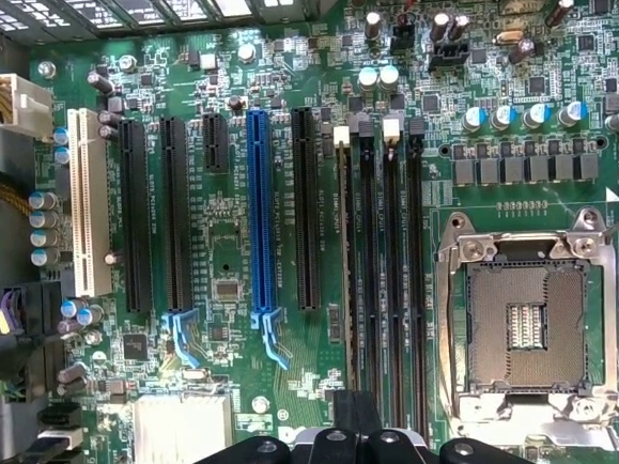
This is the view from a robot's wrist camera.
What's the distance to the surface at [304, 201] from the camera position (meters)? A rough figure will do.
The camera is 0.19 m from the surface at [304, 201].
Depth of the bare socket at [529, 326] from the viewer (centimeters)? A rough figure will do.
The depth is 18 cm.
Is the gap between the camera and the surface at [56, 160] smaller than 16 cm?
No
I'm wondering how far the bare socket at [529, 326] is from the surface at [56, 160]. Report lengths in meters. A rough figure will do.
About 0.24 m apart.
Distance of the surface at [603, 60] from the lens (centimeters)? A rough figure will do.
The depth is 18 cm.
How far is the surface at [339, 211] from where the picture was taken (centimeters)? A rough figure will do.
Approximately 19 cm.
